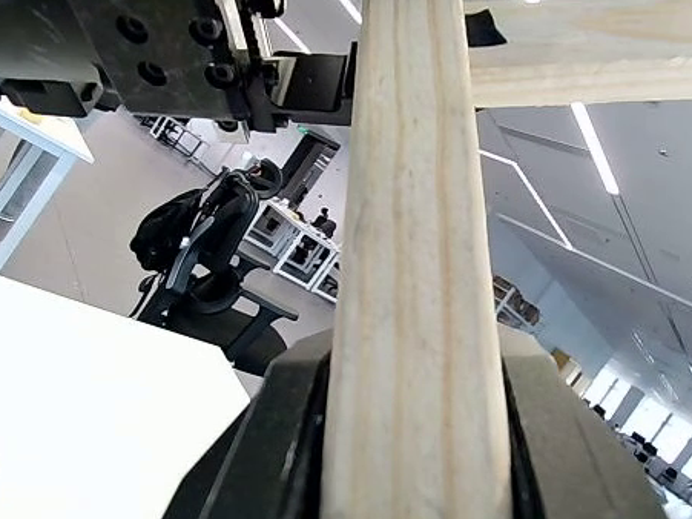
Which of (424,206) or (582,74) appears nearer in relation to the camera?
(424,206)

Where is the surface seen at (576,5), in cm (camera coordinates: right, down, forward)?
(6.9, -7.6, 14.2)

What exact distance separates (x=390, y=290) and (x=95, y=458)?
1.606 ft

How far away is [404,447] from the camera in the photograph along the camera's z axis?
6.0 cm

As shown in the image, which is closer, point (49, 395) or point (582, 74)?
point (582, 74)

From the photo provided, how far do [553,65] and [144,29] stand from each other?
0.101 meters

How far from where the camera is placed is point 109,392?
0.561 metres

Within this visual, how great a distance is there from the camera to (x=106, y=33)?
11.9cm

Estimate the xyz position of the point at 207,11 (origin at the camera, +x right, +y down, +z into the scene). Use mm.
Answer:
(-30, -54, 115)

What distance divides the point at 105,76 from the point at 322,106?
0.186 ft

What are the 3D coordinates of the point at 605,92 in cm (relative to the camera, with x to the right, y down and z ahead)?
(7.5, -4.8, 13.3)

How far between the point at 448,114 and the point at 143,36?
0.244ft

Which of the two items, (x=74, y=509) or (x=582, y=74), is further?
(x=74, y=509)

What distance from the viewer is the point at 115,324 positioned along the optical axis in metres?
0.722

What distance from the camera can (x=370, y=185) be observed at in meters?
0.080

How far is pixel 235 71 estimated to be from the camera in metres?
0.131

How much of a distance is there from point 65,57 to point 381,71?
0.084 meters

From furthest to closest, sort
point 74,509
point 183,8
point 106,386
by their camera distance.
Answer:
1. point 106,386
2. point 74,509
3. point 183,8

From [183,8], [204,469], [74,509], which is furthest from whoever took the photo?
[74,509]

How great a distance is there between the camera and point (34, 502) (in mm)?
372

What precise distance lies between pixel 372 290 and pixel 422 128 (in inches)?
1.41

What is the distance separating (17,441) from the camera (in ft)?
1.387

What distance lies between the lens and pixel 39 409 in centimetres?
47.4
